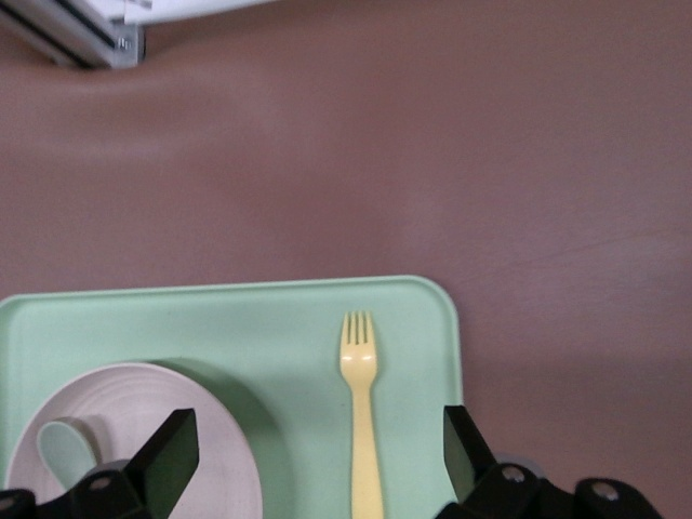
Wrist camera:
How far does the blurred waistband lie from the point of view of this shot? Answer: I don't see the blurred waistband anywhere in the frame.
Give the depth of the fork relative to the camera. Answer: 0.302 metres.
